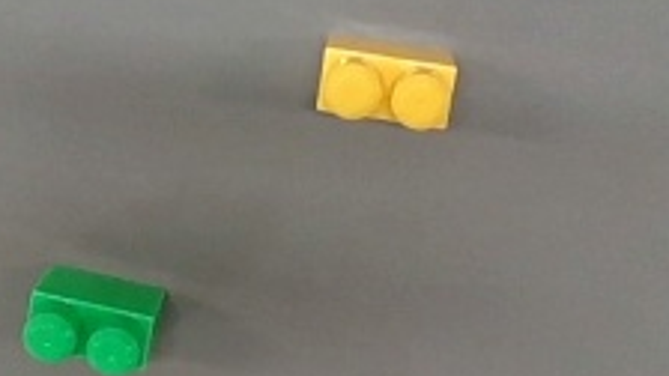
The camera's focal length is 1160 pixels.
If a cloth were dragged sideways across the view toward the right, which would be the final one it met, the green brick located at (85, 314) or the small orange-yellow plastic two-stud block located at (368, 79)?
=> the small orange-yellow plastic two-stud block
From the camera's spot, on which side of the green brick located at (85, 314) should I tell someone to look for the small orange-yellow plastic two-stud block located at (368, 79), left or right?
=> right
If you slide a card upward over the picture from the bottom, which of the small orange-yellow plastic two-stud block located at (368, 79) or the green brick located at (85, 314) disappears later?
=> the small orange-yellow plastic two-stud block
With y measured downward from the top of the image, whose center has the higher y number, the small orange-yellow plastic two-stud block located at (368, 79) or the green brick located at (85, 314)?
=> the green brick
